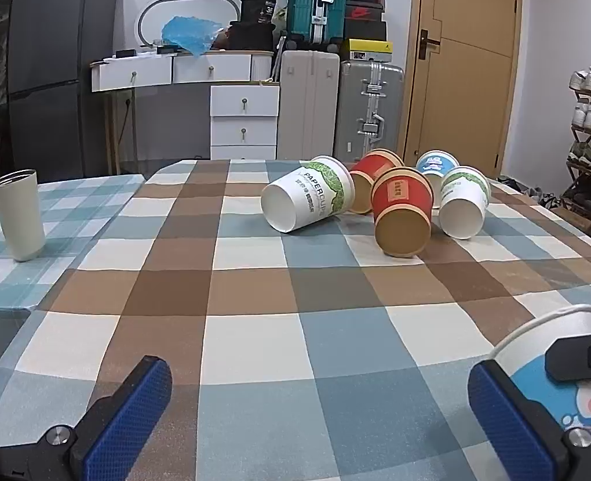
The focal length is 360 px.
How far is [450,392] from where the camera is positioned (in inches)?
8.02

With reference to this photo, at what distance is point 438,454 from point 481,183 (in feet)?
1.315

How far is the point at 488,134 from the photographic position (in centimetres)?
307.9

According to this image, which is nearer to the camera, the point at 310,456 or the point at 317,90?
the point at 310,456

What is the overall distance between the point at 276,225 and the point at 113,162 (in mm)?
2408

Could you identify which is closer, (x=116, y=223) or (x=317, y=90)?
(x=116, y=223)

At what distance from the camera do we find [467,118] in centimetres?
299.9

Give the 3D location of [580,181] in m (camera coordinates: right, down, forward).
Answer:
(2.092, -0.480, 2.006)

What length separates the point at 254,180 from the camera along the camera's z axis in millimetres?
625

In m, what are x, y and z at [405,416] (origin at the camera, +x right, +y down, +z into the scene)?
(0.064, 0.104, 0.187)

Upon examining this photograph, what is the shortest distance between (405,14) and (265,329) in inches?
124.41

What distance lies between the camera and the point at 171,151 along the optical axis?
251.2cm

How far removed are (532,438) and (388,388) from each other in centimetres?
15.6

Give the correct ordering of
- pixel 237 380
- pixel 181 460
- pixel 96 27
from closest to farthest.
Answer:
1. pixel 181 460
2. pixel 237 380
3. pixel 96 27

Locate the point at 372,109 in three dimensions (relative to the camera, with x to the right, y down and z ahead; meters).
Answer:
(0.458, -0.805, 2.057)

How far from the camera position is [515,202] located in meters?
0.631

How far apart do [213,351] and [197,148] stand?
8.160 feet

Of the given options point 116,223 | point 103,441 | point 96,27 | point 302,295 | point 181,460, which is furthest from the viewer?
point 96,27

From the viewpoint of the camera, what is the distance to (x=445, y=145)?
3.080 m

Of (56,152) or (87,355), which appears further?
(56,152)

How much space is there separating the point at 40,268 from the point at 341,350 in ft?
1.704

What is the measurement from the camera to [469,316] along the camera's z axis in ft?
0.927

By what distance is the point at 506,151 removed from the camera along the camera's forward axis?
124.47 inches
